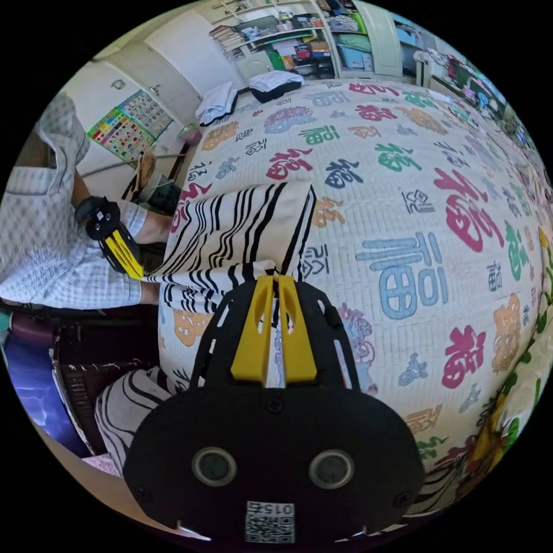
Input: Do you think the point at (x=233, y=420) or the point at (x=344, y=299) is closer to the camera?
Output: The point at (x=233, y=420).
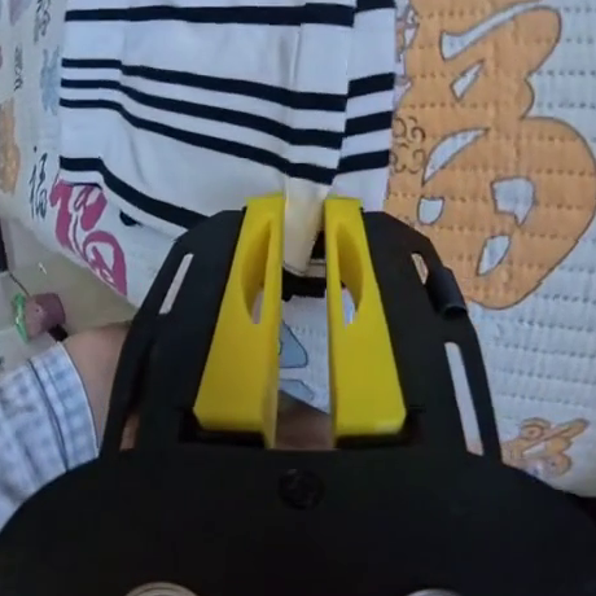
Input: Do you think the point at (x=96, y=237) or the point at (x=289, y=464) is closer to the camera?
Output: The point at (x=289, y=464).
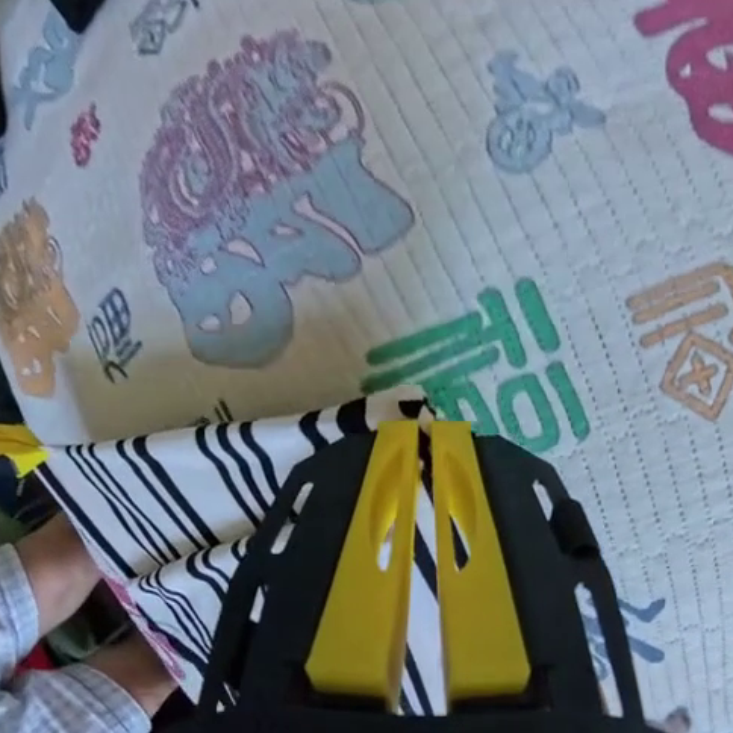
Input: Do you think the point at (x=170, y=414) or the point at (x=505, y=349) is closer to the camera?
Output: The point at (x=505, y=349).
